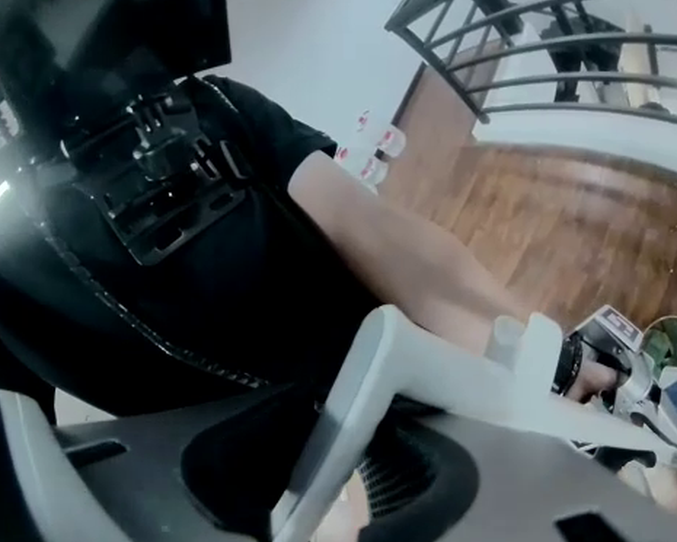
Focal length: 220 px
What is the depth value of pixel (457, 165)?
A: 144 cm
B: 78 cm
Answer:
A
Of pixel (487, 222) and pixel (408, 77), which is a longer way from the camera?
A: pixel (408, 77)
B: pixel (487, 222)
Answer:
A
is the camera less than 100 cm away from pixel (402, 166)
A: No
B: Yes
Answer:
A
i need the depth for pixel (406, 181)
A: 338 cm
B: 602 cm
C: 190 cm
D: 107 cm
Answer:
C
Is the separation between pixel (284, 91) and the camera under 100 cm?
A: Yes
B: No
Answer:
B
